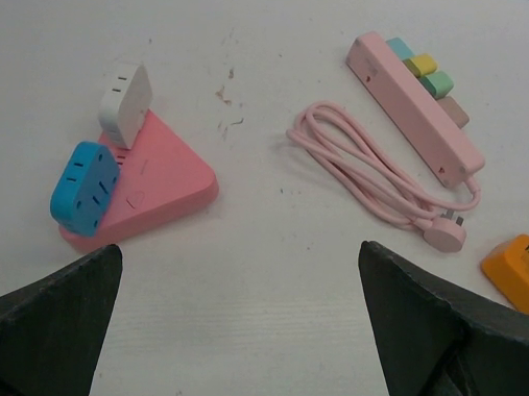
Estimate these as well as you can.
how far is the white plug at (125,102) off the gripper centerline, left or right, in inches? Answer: 4.0 inches left
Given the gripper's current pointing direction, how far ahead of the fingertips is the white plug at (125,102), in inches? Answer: 7.2 inches
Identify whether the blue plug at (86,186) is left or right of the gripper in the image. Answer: left
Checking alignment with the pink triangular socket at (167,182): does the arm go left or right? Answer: left
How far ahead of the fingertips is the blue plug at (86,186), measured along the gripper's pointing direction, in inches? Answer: 4.4 inches
